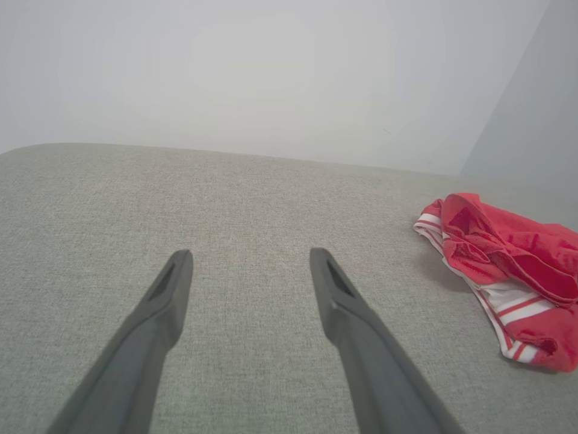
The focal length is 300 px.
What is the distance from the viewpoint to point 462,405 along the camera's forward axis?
209mm

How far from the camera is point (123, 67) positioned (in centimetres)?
53.3

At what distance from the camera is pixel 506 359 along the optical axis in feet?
0.794

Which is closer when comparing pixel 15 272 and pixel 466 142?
pixel 15 272

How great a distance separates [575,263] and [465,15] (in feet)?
1.898

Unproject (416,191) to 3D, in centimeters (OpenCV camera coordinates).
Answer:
(17.6, -3.6, 43.4)

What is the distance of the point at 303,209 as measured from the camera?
343 mm

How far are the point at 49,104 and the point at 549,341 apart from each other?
816mm

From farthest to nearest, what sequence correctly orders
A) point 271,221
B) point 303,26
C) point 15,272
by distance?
point 303,26 → point 271,221 → point 15,272

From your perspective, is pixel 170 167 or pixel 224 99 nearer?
pixel 170 167

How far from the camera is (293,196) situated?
36.4 centimetres

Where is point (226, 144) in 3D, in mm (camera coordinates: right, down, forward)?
(-145, -169, 662)

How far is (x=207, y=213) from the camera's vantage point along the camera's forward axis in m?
0.308

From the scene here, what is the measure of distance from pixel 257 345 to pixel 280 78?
0.553 meters

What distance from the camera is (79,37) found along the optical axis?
0.488 metres

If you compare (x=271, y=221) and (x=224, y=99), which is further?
(x=224, y=99)

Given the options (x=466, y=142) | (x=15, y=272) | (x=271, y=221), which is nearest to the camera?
(x=15, y=272)

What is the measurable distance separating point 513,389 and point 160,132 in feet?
2.199

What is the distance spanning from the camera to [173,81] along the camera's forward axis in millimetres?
567

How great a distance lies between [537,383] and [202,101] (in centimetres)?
63.8

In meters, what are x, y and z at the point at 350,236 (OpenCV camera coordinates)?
(0.063, 0.020, 0.316)

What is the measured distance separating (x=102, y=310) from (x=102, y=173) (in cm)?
22.0

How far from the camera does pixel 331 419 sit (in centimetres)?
18.6
